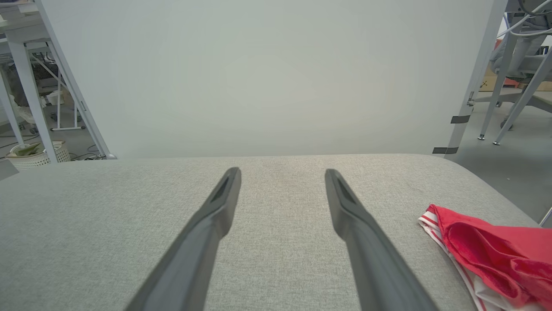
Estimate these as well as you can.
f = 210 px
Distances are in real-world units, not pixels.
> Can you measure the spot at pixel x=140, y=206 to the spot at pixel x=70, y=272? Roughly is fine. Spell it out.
One hundred sixteen millimetres
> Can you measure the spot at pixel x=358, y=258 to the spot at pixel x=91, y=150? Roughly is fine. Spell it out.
Two thousand seventy-four millimetres
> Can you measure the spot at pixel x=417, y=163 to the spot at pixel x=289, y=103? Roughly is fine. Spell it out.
Three hundred fifty-three millimetres
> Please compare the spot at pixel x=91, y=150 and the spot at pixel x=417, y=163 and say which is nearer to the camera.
The spot at pixel x=417, y=163
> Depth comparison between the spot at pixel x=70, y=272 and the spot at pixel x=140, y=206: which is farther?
The spot at pixel x=140, y=206
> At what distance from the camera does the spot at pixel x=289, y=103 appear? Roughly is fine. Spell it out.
Six hundred fifteen millimetres
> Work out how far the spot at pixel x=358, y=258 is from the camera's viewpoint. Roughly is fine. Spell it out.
Sixty-nine millimetres
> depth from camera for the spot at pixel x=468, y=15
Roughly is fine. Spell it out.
Four hundred forty-three millimetres
